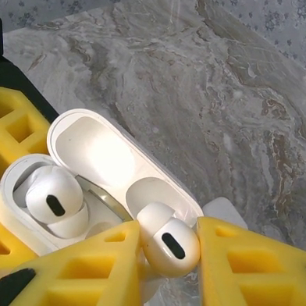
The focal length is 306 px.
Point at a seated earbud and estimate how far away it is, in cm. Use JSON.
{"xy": [55, 200], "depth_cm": 8.3}
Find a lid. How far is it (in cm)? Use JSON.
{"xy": [112, 154], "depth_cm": 9.6}
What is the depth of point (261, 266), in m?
0.07
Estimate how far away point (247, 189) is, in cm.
43.0
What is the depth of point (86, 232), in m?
0.09
